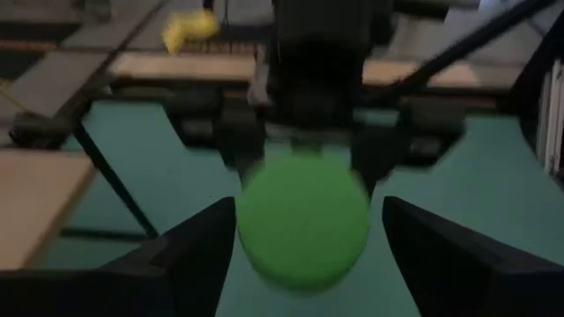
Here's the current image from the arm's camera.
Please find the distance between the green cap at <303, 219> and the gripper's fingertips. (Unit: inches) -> 0.8 inches
